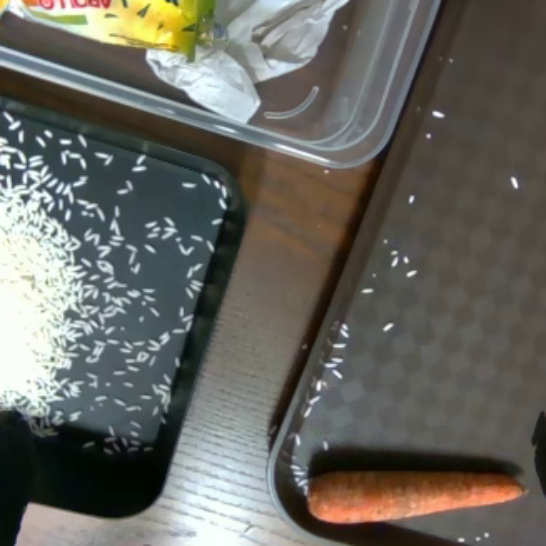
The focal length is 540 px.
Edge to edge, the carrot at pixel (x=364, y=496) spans 2.3 centimetres.
